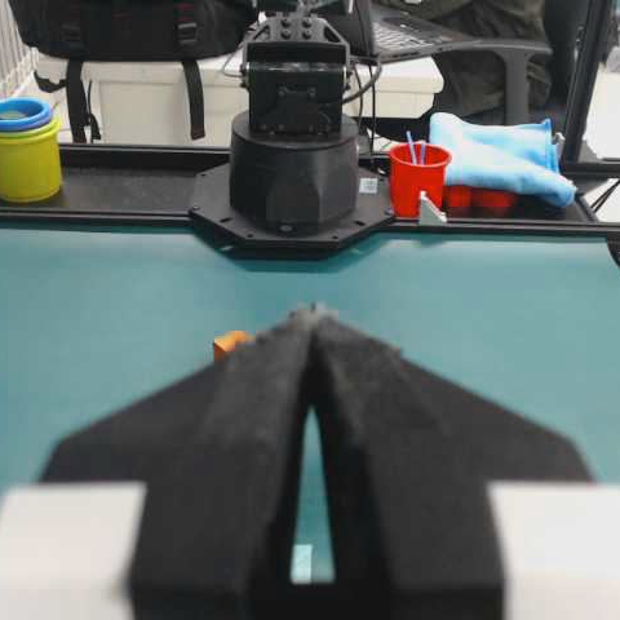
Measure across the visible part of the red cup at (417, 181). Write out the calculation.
Physical size ≈ 5.2 cm
Edges: (390, 181), (443, 181)
Size in the image = 443 − 390 = 53 px
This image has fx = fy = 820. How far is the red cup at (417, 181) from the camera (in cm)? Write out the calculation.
Distance from the camera = focal length × physical size / size in the image = 820 × 5.2 / 53 = 80.5 cm
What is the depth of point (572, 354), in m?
0.634
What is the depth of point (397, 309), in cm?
68.7
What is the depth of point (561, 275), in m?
0.744
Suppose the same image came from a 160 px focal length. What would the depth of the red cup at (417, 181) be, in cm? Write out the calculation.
Distance from the camera = focal length × physical size / size in the image = 160 × 5.2 / 53 = 15.7 cm
